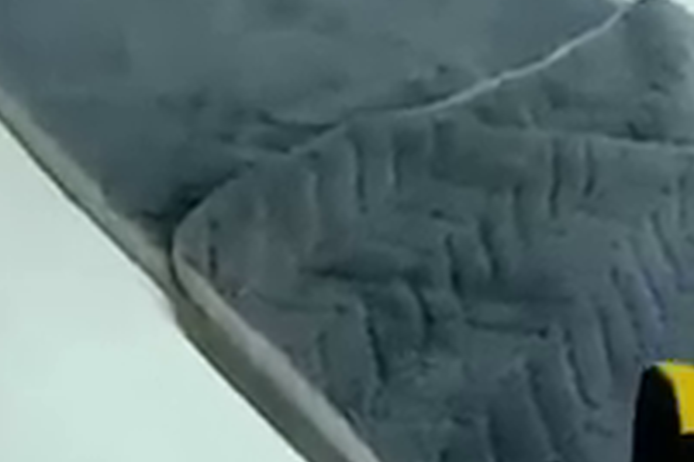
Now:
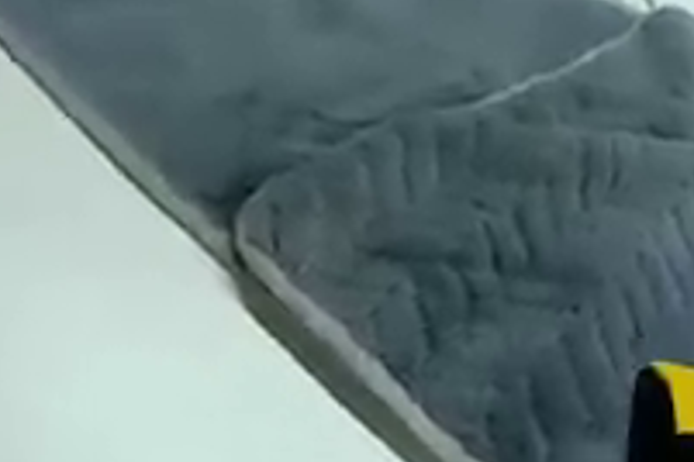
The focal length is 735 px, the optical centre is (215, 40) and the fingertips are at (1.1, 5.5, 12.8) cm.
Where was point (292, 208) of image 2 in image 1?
[233, 223]
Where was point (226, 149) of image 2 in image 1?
[168, 159]
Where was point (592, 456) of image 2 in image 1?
out of view
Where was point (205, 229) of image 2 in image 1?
[143, 248]
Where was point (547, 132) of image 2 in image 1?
[515, 134]
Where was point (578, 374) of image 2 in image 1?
[542, 405]
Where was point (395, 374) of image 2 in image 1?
[341, 408]
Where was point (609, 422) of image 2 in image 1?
[577, 456]
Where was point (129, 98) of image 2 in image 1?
[68, 104]
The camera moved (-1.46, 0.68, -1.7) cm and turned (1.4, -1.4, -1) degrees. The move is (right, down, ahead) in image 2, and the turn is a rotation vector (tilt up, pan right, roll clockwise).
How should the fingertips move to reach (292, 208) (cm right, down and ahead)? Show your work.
In image 1: (233, 223)
Lens distortion: small
Corrected for the turn = (233, 223) rotated by (-1.4, 1.4, 1) degrees = (248, 243)
Shift in x = 248 − 292 = -44 px
Pixels from centre = 248 − 215 = 33 px
Depth = (focal length × move right − pixels from centre × move ahead) ÷ shift = (735 × (-1.46) − 33 × (-1.7)) ÷ (-44) = (-1073.1 − (-56.1)) ÷ (-44) = -1017 ÷ (-44) = 23.1 cm
Right of the camera ≈ 2.5 cm
Down from the camera ≈ 5.4 cm
From the fingertips = (right, down, depth) − fingertips = (2.5, 5.4, 23.1) − (1.1, 5.5, 12.8) = (1.4, -0.1, 10.3) cm
If I closed now, would that point be between the fingertips? no
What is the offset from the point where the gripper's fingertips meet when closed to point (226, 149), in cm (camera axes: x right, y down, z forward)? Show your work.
In image 1: (168, 159)
Lens distortion: small
Corrected for the turn = (168, 159) rotated by (-1.4, 1.4, 1) degrees = (184, 177)
Shift in x = 184 − 226 = -42 px
Pixels from centre = 184 − 215 = -31 px
Depth = (focal length × move right − pixels from centre × move ahead) ÷ shift = (735 × (-1.46) − (-31) × (-1.7)) ÷ (-42) = (-1073.1 − 52.7) ÷ (-42) = -1125.8 ÷ (-42) = 26.8 cm
Right of the camera = (x − centre x) × depth ÷ focal length = (226 − 215) × 26.8 ÷ 735 = 0.4 cm
Down from the camera = (y − centre y) × depth ÷ focal length = (149 − 40) × 26.8 ÷ 735 = 4.0 cm
From the fingertips = (right, down, depth) − fingertips = (0.4, 4.0, 26.8) − (1.1, 5.5, 12.8) = (-0.7, -1.5, 14.0) cm
If I closed now, would that point be between the fingertips? no
